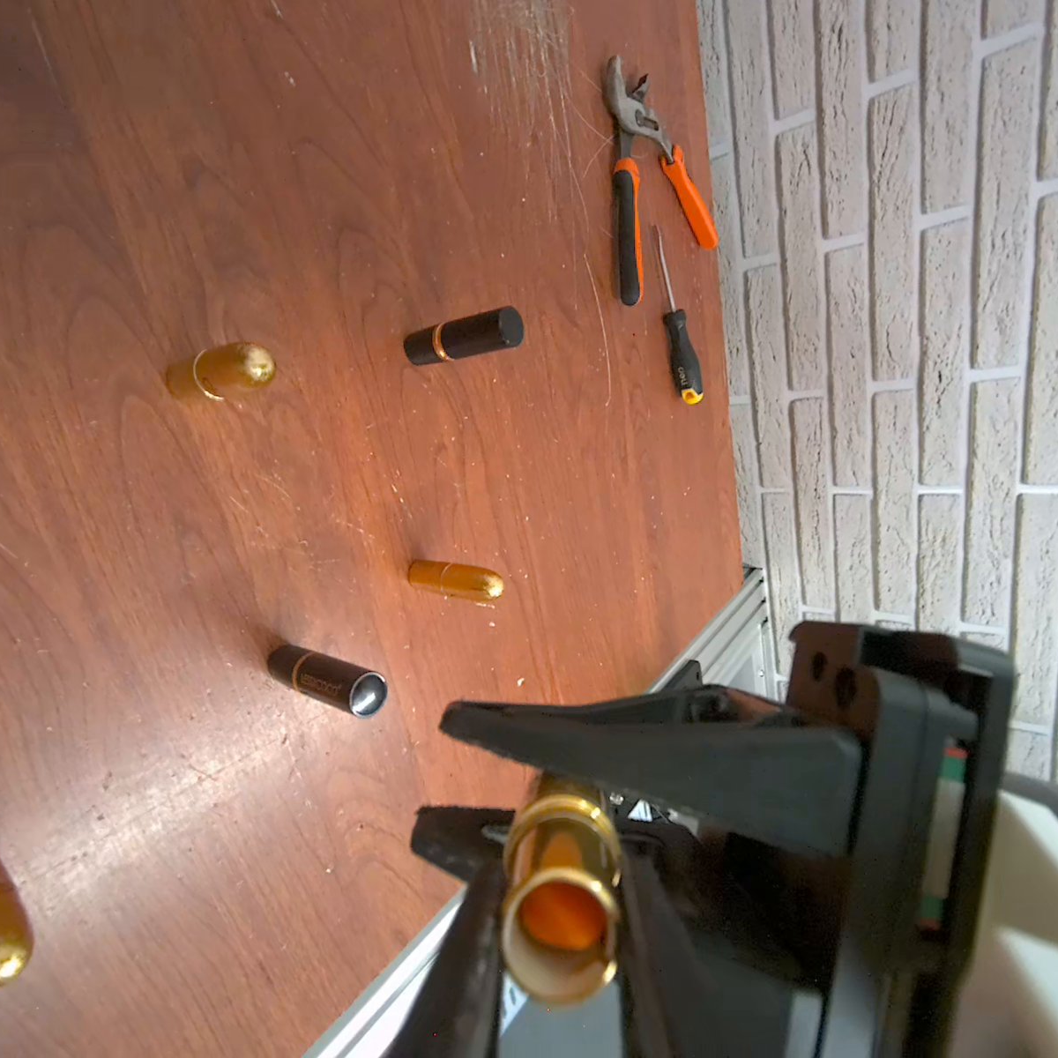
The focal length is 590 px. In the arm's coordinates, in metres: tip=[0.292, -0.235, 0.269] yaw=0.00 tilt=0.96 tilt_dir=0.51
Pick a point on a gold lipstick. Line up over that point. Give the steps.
Gold lipstick: at (560, 908)
Spot straight below the gripper: (109, 650)
Offset right in the picture ≈ -0.011 m, after correcting for the viewing angle (in raw pixels, the point is right of the landing spot)
Offset up in the picture ≈ 0.004 m
Picture right, in the arm's axes = (cos(yaw), sin(yaw)) = (cos(0.00), sin(0.00)) = (1.000, 0.000)
Picture up, in the arm's axes = (-sin(yaw), cos(yaw)) = (0.000, 1.000)
Move = offset right × picture right + offset up × picture up = -0.011 × (1.000, 0.000) + 0.004 × (0.000, 1.000) = (-0.011, 0.004) m
New position = tip + move = (0.292, -0.235) + (-0.011, 0.004) = (0.281, -0.231) m
Distance to move = √((-0.011)² + 0.004²) = 0.012 m
Lined up already (within 0.02 m)? 0.012 < 0.02, so yes
